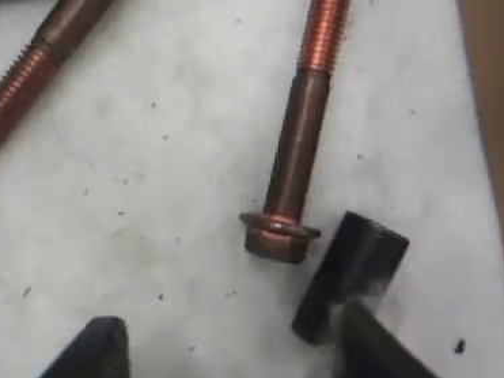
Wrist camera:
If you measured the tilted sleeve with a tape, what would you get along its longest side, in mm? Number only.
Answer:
35
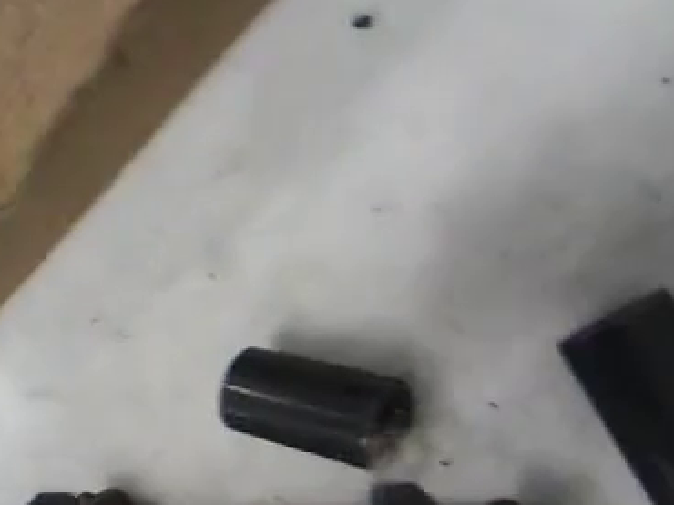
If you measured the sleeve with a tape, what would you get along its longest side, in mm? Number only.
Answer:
36
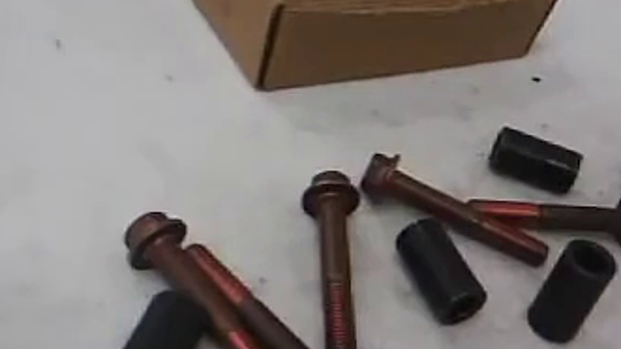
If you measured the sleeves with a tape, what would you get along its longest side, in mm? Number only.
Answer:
36
